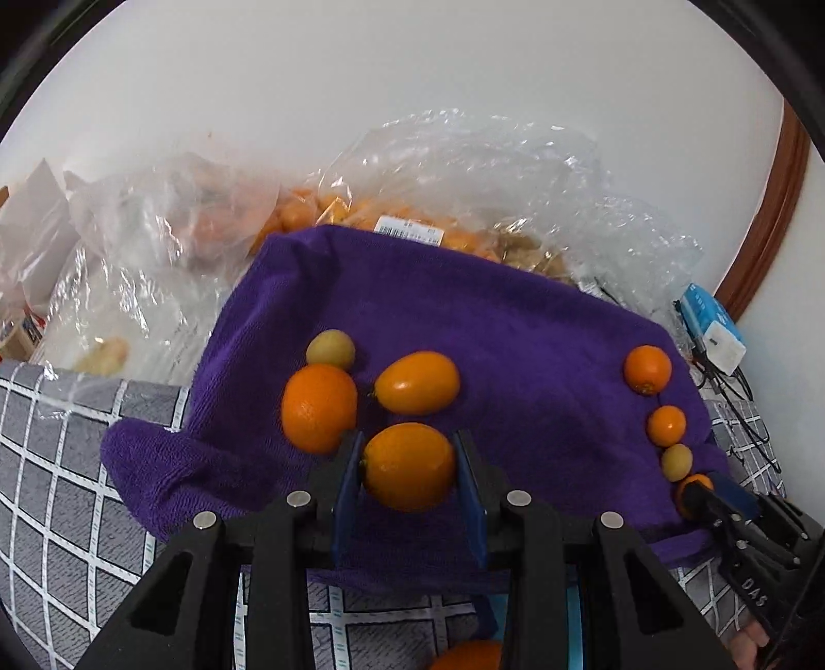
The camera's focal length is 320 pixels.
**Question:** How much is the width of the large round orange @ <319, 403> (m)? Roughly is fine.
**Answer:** 0.03 m

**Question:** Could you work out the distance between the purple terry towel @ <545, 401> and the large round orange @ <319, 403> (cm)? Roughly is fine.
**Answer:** 14 cm

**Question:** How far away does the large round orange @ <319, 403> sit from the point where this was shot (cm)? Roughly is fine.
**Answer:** 12 cm

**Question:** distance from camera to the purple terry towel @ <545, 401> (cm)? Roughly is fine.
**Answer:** 19 cm

